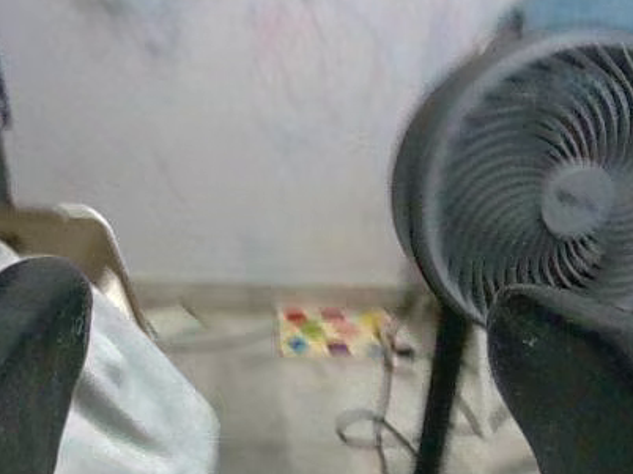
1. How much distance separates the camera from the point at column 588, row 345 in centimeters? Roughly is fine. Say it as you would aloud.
Eight centimetres.
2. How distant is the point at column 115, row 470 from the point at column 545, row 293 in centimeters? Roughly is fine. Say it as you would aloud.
Sixteen centimetres.
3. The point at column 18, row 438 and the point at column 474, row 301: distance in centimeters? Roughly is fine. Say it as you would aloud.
Fifty-two centimetres.
